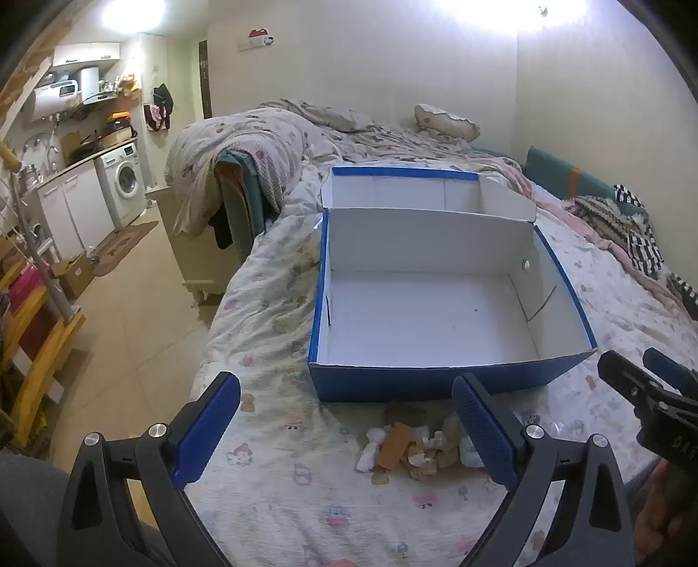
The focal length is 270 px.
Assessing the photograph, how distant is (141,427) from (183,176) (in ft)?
2.829

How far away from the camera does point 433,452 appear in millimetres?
230

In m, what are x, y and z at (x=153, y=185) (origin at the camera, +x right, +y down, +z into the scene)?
(-2.202, -1.277, 2.293)

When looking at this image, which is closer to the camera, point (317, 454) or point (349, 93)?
point (317, 454)

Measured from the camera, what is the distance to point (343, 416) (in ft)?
0.947

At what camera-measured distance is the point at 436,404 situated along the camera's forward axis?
30.0 cm

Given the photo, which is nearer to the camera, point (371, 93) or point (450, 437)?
point (450, 437)

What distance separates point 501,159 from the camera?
3.326 feet

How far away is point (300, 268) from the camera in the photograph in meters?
0.484

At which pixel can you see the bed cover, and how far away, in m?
(305, 493), 0.215 m

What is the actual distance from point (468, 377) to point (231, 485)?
0.845ft

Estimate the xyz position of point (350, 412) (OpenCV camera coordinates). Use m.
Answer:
(0.005, 0.135, 0.293)

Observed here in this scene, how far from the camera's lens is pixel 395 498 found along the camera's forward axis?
213 millimetres

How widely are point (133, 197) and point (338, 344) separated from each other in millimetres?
3011

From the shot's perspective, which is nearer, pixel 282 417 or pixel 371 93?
pixel 282 417

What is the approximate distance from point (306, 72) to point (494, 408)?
185.1cm

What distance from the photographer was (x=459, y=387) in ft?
0.332

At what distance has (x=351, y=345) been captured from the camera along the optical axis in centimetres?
36.3
